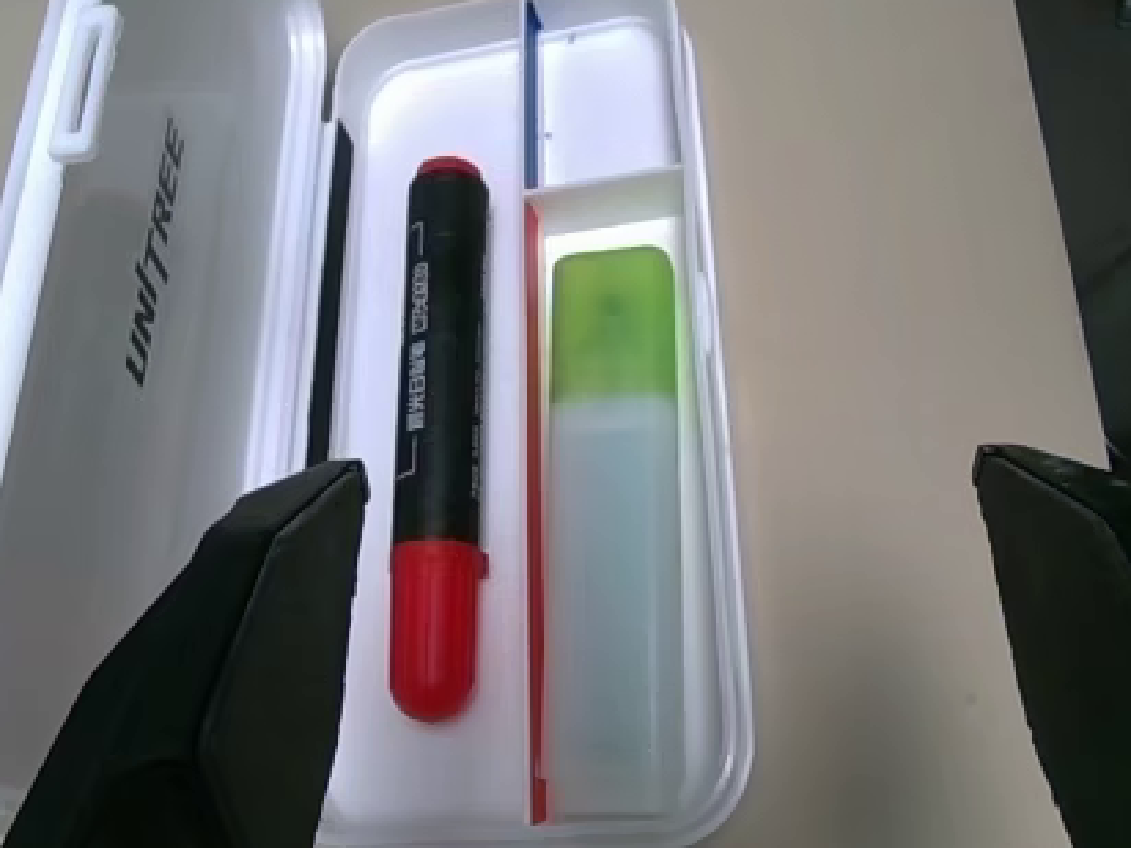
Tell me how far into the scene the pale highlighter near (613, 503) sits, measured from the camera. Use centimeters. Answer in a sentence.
From where the picture was taken, the pale highlighter near (613, 503) is about 21.8 centimeters away.
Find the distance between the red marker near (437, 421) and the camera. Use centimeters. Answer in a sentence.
The distance from the camera to the red marker near (437, 421) is 22.4 centimeters.
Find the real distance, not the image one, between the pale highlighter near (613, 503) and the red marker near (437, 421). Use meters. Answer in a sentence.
Between the pale highlighter near (613, 503) and the red marker near (437, 421), the distance is 0.040 meters.
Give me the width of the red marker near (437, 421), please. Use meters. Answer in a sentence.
The real-world width of the red marker near (437, 421) is close to 0.017 meters.
